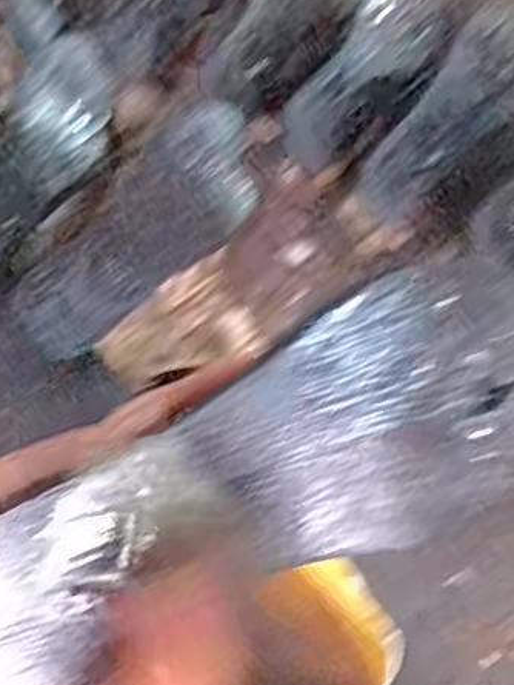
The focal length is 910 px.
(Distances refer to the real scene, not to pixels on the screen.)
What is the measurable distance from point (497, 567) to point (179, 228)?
1.210ft

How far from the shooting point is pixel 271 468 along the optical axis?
29.0 centimetres

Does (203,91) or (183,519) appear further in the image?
(203,91)

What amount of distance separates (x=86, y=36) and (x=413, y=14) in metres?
0.28

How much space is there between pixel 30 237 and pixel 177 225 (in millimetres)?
120

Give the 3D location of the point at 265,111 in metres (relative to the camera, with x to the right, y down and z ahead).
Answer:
(0.007, -0.192, 0.815)

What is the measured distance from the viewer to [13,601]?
26.6 cm

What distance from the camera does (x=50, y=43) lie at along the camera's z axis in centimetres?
83.3

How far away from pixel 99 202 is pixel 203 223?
87 millimetres

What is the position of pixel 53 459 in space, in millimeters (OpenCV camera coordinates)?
(-63, 36, 277)

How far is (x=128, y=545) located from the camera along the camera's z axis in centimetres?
27.5

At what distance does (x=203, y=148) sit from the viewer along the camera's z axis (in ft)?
2.60

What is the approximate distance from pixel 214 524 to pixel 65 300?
1.614 ft

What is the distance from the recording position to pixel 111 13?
0.87 meters

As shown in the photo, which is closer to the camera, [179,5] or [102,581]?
[102,581]

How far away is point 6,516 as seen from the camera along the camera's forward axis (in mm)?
265

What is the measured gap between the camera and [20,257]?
2.452 feet

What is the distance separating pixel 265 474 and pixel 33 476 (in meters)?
0.07

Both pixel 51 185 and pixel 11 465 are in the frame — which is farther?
pixel 51 185

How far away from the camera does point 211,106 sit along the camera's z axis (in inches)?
32.25

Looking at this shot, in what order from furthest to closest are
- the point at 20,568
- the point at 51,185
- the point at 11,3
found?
the point at 11,3, the point at 51,185, the point at 20,568

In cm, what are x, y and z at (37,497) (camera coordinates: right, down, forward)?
(-6.6, 4.7, 26.8)

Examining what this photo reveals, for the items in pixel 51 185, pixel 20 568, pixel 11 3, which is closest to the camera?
pixel 20 568
